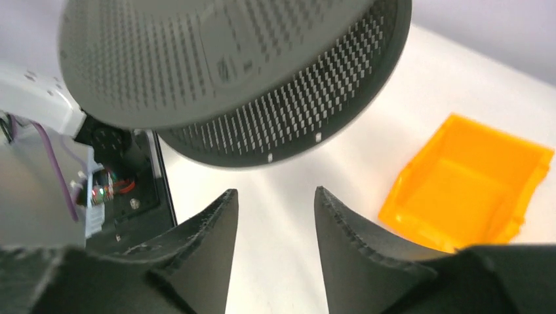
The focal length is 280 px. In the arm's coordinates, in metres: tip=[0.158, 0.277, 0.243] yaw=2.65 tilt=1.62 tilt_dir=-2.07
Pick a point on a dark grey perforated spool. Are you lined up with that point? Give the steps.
Dark grey perforated spool: pixel (267, 131)
Where the gripper would land if lowered straight down: (276, 193)
Gap right in the picture: about -0.003 m
Gap up in the picture: about 0.036 m
Picture right, in the arm's axes = (cos(yaw), sin(yaw)) = (cos(2.65), sin(2.65)) = (-0.882, 0.472)
Picture up, in the arm's axes = (-sin(yaw), cos(yaw)) = (-0.472, -0.882)
Move = gap right * picture right + gap up * picture up = -0.003 * (-0.882, 0.472) + 0.036 * (-0.472, -0.882) = (-0.014, -0.033) m
New position = tip + move = (0.158, 0.277) + (-0.014, -0.033) = (0.144, 0.244) m
Distance to move = sqrt((-0.014)^2 + (-0.033)^2) = 0.036 m
Lined up (within 0.02 m)? 0.036 >= 0.02, so no
